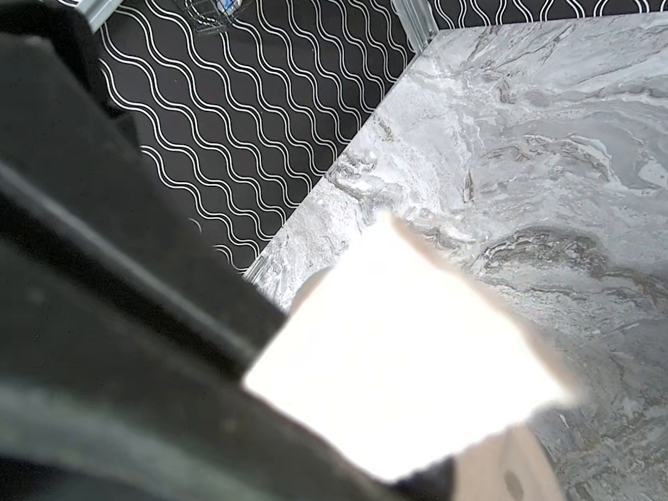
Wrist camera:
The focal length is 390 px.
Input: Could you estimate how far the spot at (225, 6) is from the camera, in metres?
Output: Depth: 0.542 m.
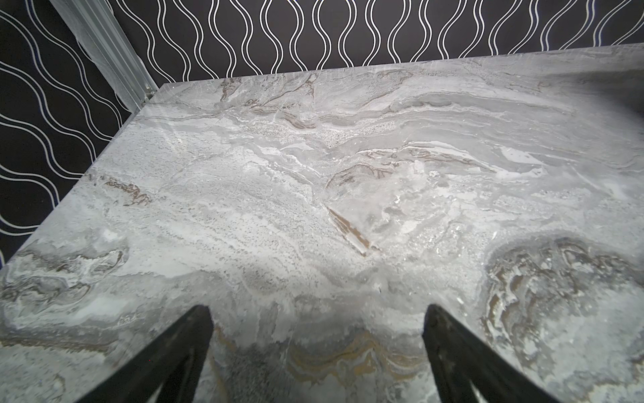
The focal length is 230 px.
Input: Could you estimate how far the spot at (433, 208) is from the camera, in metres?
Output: Depth: 0.190 m.
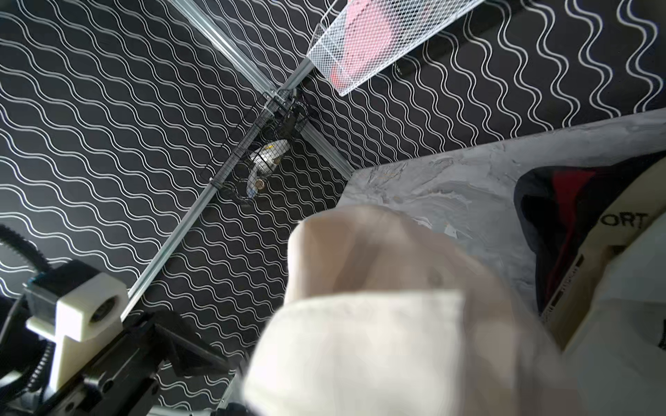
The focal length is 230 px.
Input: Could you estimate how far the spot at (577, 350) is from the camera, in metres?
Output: Depth: 0.193 m.
